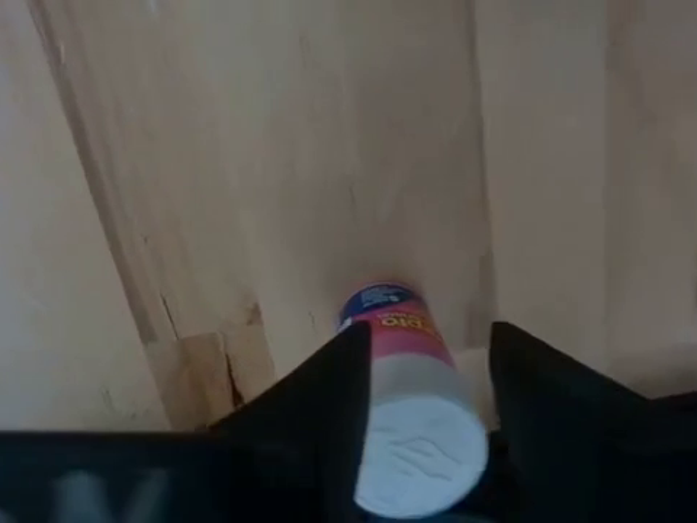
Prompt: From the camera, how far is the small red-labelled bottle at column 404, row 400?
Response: ~10.9 cm

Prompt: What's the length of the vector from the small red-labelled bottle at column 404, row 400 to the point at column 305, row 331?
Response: ~8.8 cm

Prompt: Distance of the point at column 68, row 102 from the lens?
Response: ~16.5 cm

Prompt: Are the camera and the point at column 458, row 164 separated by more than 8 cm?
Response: Yes

